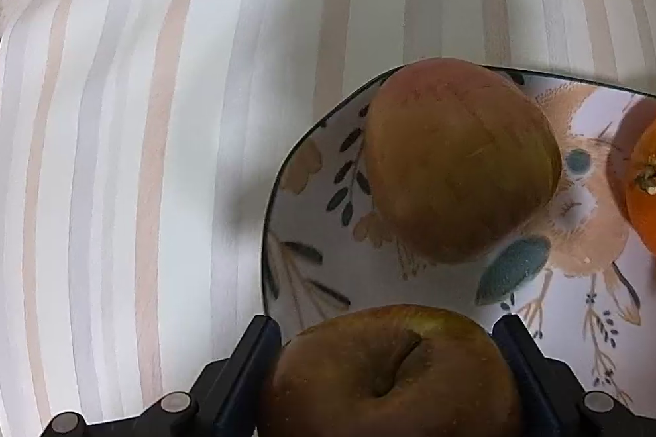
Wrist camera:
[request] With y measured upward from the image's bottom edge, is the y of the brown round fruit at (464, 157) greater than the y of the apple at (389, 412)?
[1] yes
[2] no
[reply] 1
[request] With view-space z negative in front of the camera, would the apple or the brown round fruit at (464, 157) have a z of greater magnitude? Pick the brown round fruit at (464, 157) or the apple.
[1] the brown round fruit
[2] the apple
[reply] 1
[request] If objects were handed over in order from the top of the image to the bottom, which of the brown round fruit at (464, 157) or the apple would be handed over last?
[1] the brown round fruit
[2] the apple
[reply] 2
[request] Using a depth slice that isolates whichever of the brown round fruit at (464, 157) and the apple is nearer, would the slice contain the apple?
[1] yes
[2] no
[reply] 1
